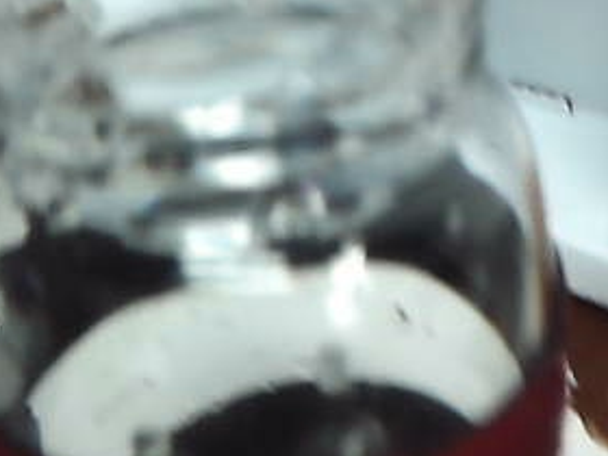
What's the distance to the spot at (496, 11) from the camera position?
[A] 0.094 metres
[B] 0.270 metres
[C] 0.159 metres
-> [B]
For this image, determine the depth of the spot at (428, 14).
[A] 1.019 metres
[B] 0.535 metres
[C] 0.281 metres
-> [C]
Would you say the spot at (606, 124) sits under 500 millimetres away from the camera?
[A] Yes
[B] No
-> [A]
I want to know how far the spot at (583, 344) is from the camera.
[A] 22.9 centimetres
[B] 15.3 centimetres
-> [A]
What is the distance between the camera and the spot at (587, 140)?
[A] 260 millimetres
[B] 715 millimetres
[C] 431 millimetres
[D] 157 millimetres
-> [A]
